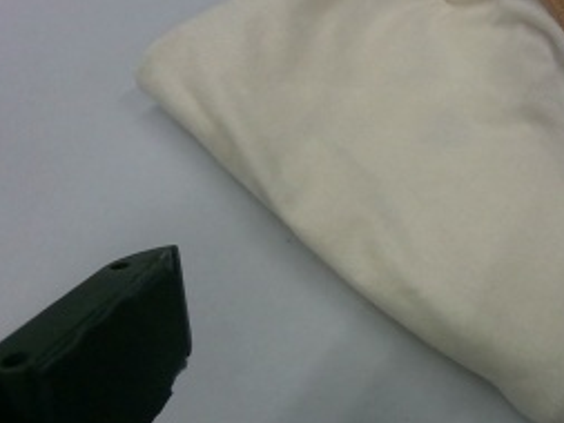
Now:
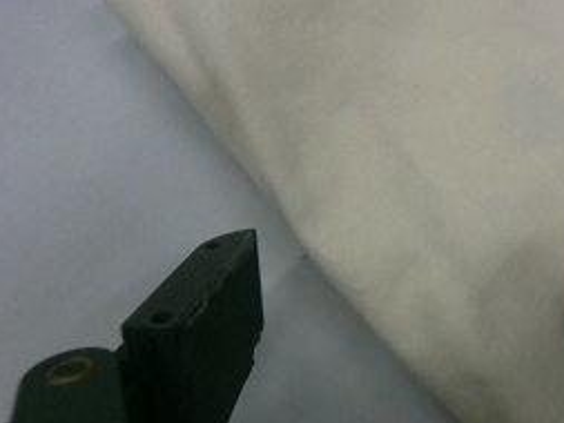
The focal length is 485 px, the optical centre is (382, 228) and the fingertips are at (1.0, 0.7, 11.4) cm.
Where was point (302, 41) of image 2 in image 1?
[276, 95]
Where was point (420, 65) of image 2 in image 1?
[359, 105]
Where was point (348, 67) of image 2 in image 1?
[310, 110]
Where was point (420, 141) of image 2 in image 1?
[363, 152]
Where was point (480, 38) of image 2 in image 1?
[401, 84]
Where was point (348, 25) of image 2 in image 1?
[308, 83]
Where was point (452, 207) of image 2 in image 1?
[389, 191]
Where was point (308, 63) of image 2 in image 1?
[282, 108]
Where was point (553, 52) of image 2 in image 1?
[453, 88]
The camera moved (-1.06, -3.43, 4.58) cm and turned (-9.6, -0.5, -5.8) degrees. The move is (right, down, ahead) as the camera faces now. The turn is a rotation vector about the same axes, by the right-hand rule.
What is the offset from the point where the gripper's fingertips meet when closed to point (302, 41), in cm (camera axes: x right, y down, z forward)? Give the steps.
Match in image 1: (276, 95)
Lens distortion: small
Corrected for the turn = (276, 95) rotated by (9.6, 0.5, 5.8) degrees = (293, -8)
Parallax in y = -8 − 41 = -49 px
Pixels from centre = -8 − 228 = -236 px
Depth = (focal length × move down − pixels from centre × move ahead) ÷ parallax = (485 × (-3.43) − (-236) × 4.58) ÷ (-49) = (-1663.55 − (-1080.88)) ÷ (-49) = -582.67 ÷ (-49) = 11.9 cm
Right of the camera = (x − centre x) × depth ÷ focal length = (302 − 382) × 11.9 ÷ 485 = -2.0 cm
Down from the camera = (y − centre y) × depth ÷ focal length = (41 − 228) × 11.9 ÷ 485 = -4.6 cm
Offset = (right, down, depth) − fingertips = (-2.0, -4.6, 11.9) − (1.0, 0.7, 11.4) = (-3.0, -5.3, 0.5) cm
Between the fingers? no
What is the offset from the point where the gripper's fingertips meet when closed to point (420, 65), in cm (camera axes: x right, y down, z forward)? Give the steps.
Match in image 1: (359, 105)
Lens distortion: small
Corrected for the turn = (359, 105) rotated by (9.6, 0.5, 5.8) degrees = (380, 12)
Parallax in y = 12 − 65 = -53 px
Pixels from centre = 12 − 228 = -216 px
Depth = (focal length × move down − pixels from centre × move ahead) ÷ parallax = (485 × (-3.43) − (-216) × 4.58) ÷ (-53) = (-1663.55 − (-989.28)) ÷ (-53) = -674.27 ÷ (-53) = 12.7 cm
Right of the camera = (x − centre x) × depth ÷ focal length = (420 − 382) × 12.7 ÷ 485 = 1.0 cm
Down from the camera = (y − centre y) × depth ÷ focal length = (65 − 228) × 12.7 ÷ 485 = -4.3 cm
Offset = (right, down, depth) − fingertips = (1.0, -4.3, 12.7) − (1.0, 0.7, 11.4) = (0.0, -5.0, 1.3) cm
Between the fingers? no
